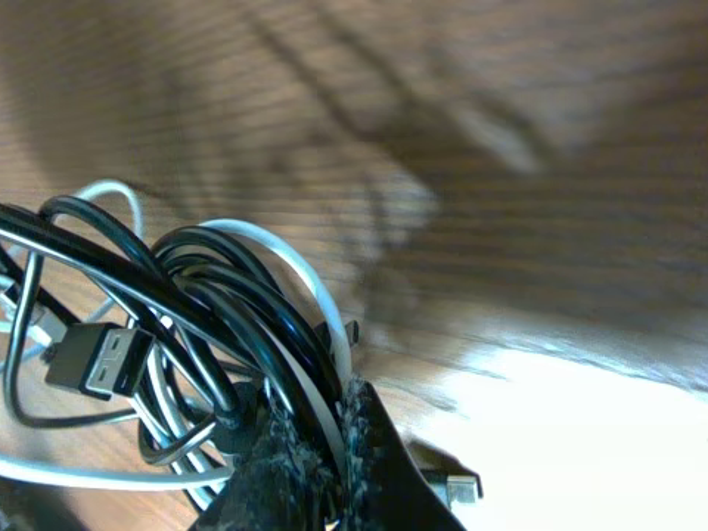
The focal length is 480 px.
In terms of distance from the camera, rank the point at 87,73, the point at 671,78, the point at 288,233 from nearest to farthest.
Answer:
the point at 671,78 < the point at 288,233 < the point at 87,73

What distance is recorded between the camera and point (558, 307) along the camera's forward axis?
0.316ft

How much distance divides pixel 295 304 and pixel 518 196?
68mm

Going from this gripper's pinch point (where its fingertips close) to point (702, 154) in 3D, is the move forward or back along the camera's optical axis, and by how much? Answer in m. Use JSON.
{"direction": "back", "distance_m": 0.018}

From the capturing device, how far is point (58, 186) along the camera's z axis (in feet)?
0.670

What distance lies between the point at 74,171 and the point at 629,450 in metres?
0.210

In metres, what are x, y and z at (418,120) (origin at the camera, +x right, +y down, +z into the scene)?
(0.013, -0.030, 0.101)

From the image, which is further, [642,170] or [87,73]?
[87,73]

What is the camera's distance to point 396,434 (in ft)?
0.249

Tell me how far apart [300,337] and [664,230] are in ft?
0.218

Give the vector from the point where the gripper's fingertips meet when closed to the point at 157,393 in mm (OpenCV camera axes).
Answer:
(-39, -3, 18)

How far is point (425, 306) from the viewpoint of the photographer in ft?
0.372

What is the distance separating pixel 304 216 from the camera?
0.126 metres

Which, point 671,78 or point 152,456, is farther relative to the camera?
point 152,456

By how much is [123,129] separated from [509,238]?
137mm

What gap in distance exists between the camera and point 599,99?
0.082 meters

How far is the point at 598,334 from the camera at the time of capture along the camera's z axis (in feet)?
0.307

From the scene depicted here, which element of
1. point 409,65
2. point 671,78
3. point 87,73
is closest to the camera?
point 671,78

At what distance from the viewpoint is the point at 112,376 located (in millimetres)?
101

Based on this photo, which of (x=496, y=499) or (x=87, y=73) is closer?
(x=496, y=499)

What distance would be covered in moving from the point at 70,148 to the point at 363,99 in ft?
0.479

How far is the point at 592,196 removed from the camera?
8.7cm

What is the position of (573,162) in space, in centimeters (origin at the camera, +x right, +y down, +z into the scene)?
(3.8, -1.8, 8.7)

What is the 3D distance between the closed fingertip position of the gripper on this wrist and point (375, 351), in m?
0.036

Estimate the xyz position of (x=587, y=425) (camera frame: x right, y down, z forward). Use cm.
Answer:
(4.7, 3.2, 10.0)

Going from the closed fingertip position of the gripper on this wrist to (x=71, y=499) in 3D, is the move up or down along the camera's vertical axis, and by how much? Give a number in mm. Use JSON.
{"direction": "down", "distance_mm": 144}

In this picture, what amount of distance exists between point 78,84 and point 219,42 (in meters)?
0.082
